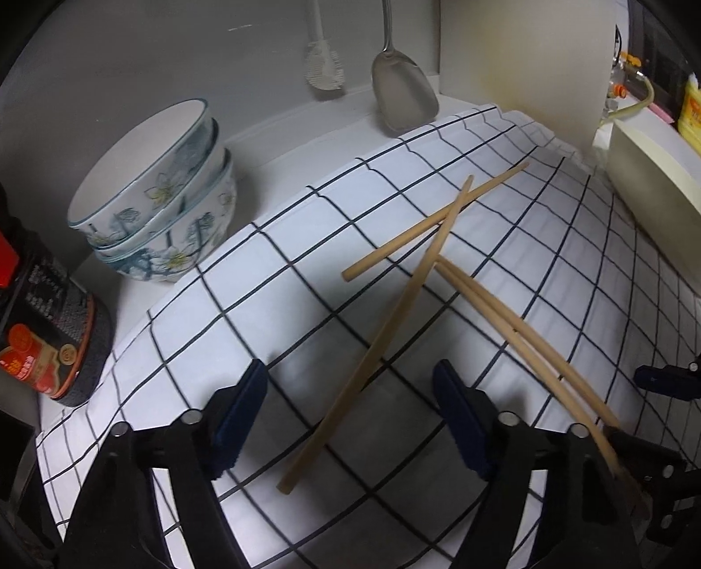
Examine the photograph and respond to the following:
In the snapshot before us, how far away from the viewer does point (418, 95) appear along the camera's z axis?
0.229m

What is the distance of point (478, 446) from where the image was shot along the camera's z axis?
0.062 meters

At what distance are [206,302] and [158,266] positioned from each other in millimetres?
38

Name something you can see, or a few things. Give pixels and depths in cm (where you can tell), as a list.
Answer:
- dark sauce bottle (44, 333)
- cutting board (523, 63)
- brush (324, 72): 22.7 cm
- metal spatula (403, 90): 22.0 cm

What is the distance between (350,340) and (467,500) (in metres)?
0.099

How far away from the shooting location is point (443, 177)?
202mm

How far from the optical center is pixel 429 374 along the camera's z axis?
0.398ft

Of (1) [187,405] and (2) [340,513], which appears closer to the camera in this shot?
(2) [340,513]

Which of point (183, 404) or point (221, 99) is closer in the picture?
point (183, 404)

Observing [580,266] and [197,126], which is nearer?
[197,126]

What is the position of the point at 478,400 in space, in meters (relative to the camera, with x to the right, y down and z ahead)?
(0.043, 0.038, 0.078)

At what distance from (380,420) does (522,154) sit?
305 millimetres

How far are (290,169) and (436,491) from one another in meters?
0.274

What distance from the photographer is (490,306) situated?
13.6 centimetres

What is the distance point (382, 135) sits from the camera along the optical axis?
274 millimetres

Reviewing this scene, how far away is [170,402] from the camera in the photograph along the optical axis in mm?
113

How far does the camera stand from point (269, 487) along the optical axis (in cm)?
9.4

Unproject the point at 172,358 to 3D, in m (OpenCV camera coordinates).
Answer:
(-0.100, 0.041, 0.125)
